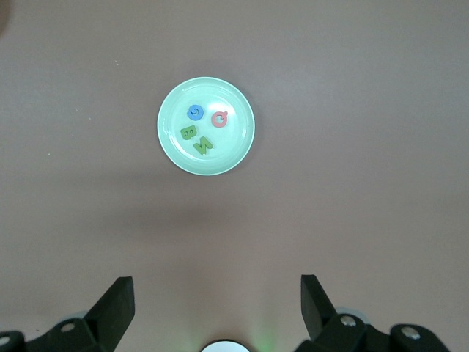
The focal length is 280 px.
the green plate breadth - 19.8 cm
